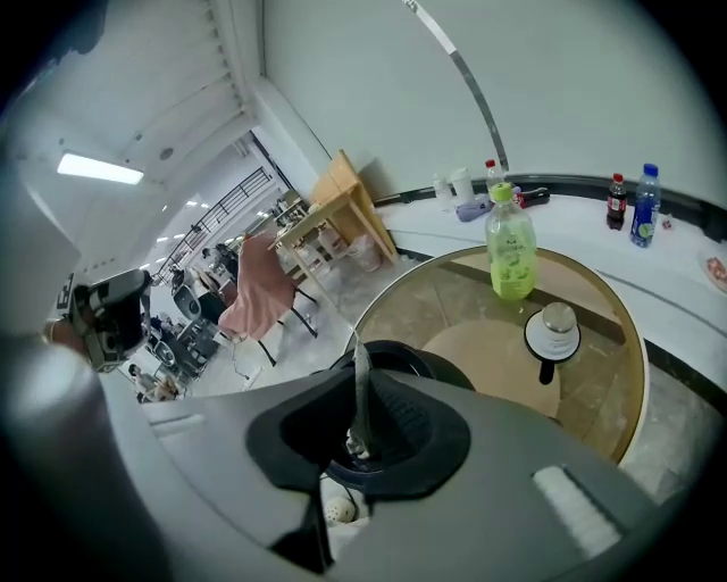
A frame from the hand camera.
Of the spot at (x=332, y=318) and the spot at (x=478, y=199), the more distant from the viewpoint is the spot at (x=332, y=318).
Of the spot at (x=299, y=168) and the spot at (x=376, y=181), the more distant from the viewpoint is the spot at (x=299, y=168).
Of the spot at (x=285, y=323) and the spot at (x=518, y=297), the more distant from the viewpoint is the spot at (x=285, y=323).
